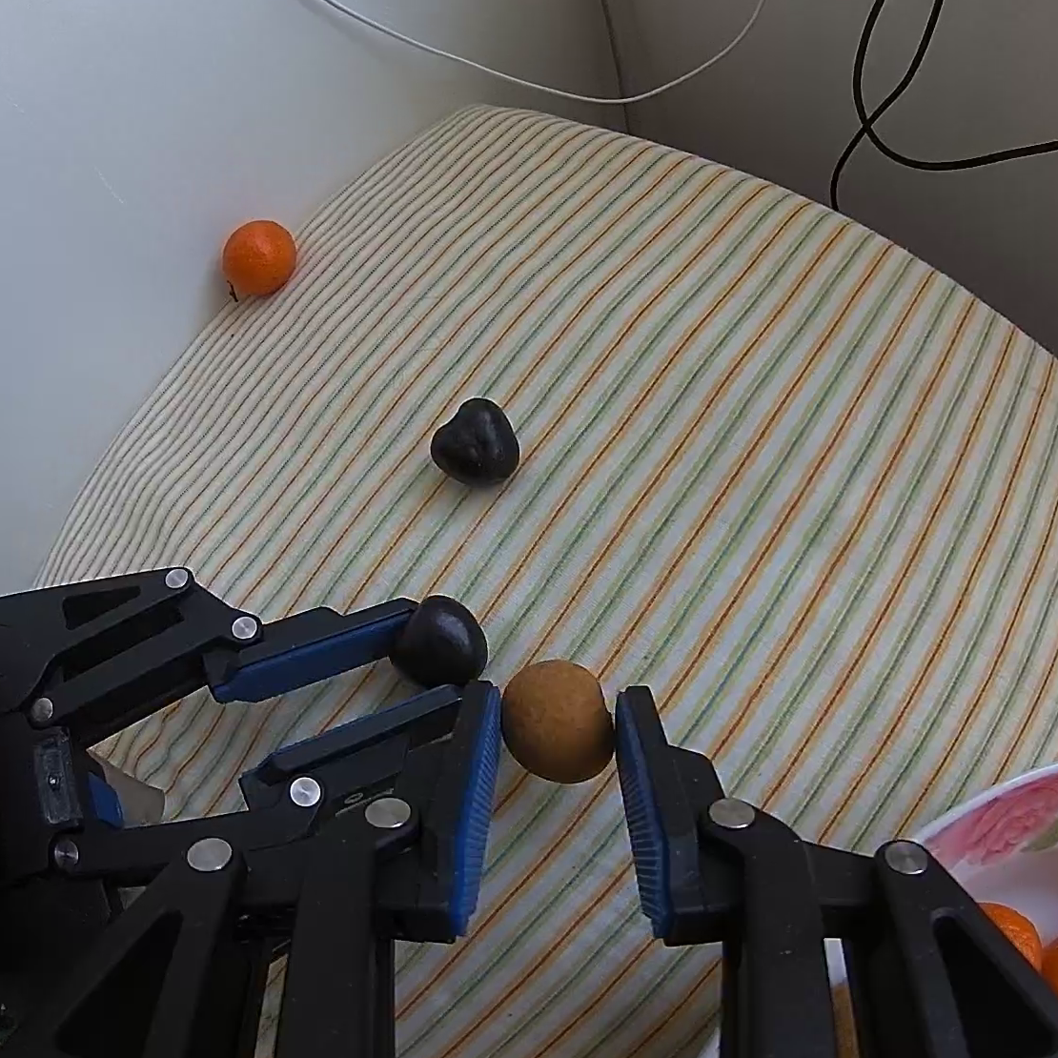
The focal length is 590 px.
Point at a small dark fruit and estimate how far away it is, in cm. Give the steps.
Position in the image: (475, 448)
Edge pixels: (450, 420), (510, 475)
Size in the image = sqrt((510 - 450)**2 + (475 - 420)**2) = 81 px
Real size ~ 2.3 cm
Depth = focal length * real size / size in the image = 590 * 2.3 / 81 = 16.8 cm
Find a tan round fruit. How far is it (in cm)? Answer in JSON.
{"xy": [559, 732], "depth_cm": 11.4}
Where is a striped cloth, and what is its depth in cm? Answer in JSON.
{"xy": [887, 564], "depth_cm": 14.0}
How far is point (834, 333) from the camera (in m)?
0.164
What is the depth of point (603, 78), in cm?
32.0
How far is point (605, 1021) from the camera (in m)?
0.117
